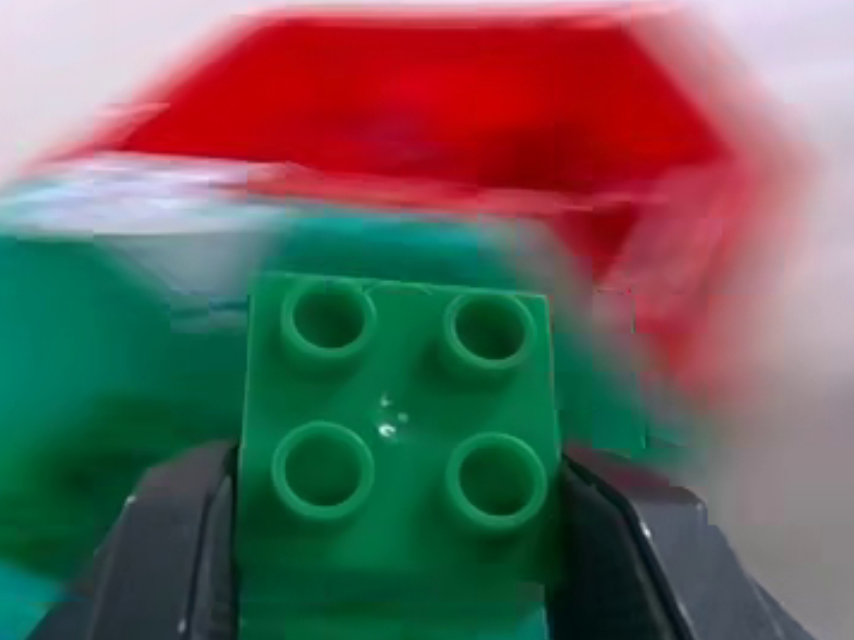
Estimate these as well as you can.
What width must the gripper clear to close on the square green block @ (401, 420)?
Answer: 3.2 centimeters
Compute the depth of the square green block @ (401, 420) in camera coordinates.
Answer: 9.6 centimeters
